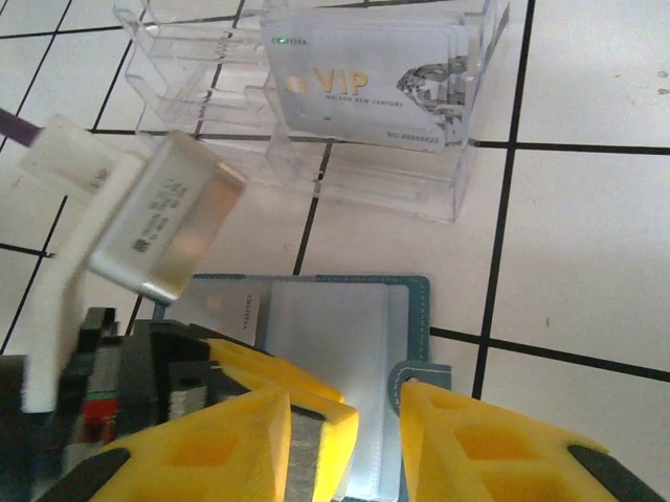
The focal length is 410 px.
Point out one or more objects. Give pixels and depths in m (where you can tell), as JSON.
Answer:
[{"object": "clear plastic tray", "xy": [450, 194]}, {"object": "card holder", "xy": [314, 299], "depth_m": 0.209}, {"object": "pale card", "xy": [232, 312], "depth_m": 0.221}, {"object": "whitish card marked VIP", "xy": [366, 78], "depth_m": 0.180}]

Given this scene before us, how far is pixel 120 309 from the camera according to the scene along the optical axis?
0.26 meters

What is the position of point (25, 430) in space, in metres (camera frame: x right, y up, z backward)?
(-0.078, -0.044, -0.103)

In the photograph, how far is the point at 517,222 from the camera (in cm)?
19.5

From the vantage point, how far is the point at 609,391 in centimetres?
16.4

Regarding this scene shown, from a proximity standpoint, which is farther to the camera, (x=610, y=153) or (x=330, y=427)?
(x=610, y=153)

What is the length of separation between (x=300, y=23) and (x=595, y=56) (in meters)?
0.15

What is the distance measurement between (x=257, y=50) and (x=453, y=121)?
0.17 meters

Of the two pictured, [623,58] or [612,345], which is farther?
[623,58]

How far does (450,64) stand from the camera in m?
0.16

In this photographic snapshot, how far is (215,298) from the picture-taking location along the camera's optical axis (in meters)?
0.23

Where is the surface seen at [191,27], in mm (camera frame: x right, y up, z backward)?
(-110, 175, -315)

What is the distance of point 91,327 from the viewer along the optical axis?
146 mm

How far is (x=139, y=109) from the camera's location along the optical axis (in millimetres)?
305

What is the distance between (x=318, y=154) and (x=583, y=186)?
138 millimetres

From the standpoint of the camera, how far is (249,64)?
28.3 cm

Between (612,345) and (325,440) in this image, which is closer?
(325,440)
